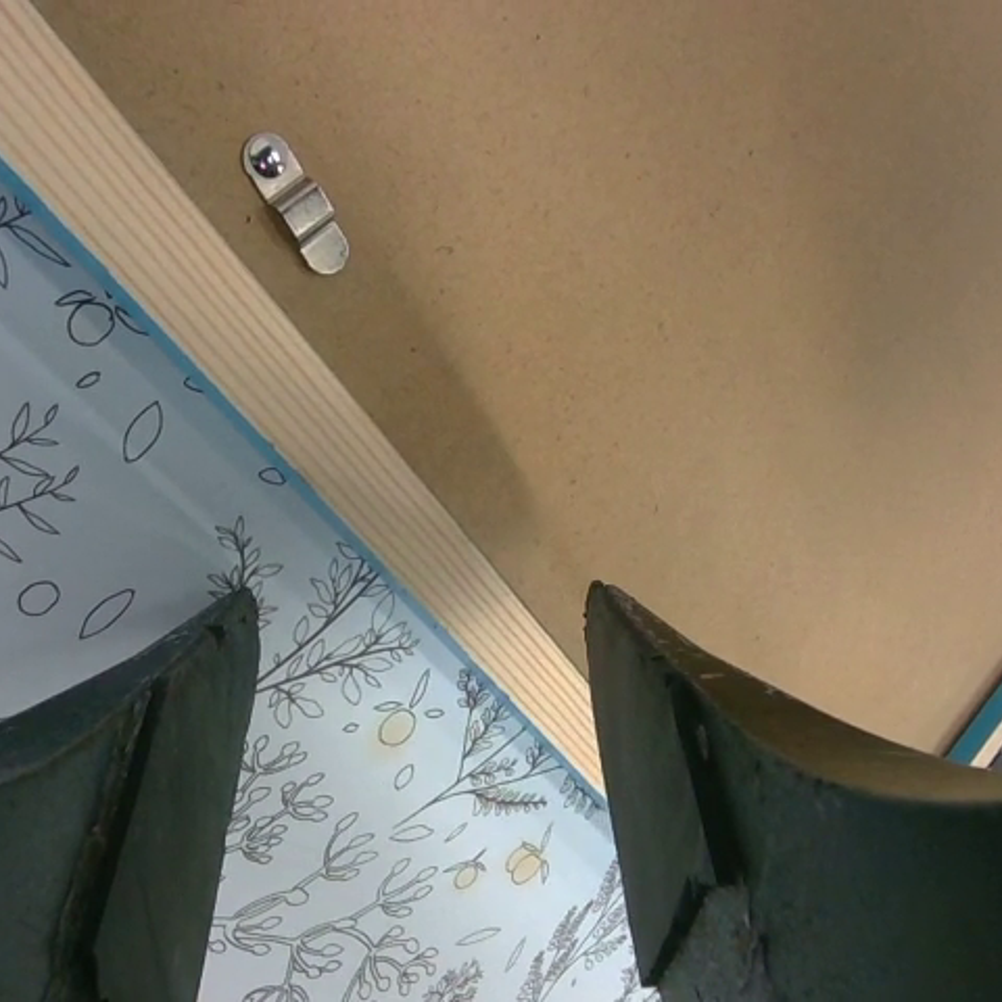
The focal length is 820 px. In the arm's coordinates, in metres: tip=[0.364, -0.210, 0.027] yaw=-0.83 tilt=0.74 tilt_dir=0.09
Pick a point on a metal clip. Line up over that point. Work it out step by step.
Metal clip: pixel (272, 165)
Going straight down, the gripper lands at: (405, 600)
Error right in the picture ≈ -0.021 m
Error up in the picture ≈ 0.075 m
Picture right, in the arm's axes = (cos(yaw), sin(yaw)) = (cos(-0.83), sin(-0.83)) = (0.675, -0.738)
Picture up, in the arm's axes = (-sin(yaw), cos(yaw)) = (0.738, 0.675)
Move = error right × picture right + error up × picture up = -0.021 × (0.675, -0.738) + 0.075 × (0.738, 0.675) = (0.041, 0.066) m
Target = tip + move = (0.364, -0.210) + (0.041, 0.066) = (0.405, -0.144) m
Length of the move = √(0.041² + 0.066²) = 0.078 m
Lined up to begin with (within 0.02 m)? 0.078 ≥ 0.02, so no
